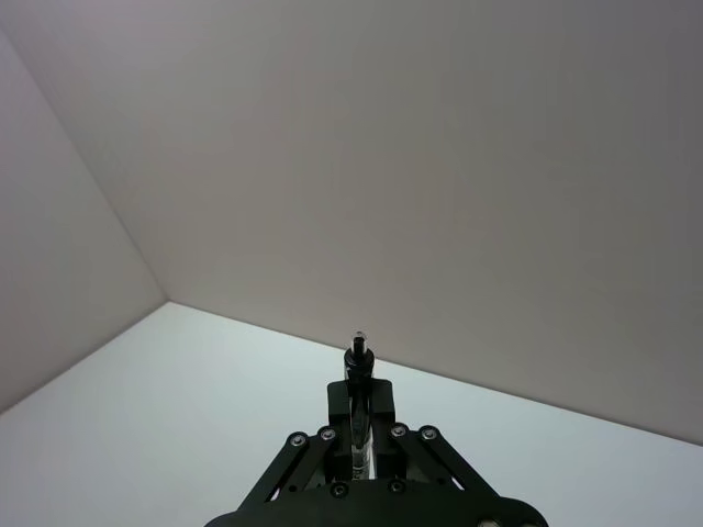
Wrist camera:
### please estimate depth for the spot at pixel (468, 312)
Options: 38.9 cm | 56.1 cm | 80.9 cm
38.9 cm

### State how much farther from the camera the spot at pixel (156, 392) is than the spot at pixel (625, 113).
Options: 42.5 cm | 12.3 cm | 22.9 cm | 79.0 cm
42.5 cm

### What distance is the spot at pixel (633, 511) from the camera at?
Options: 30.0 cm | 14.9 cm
30.0 cm

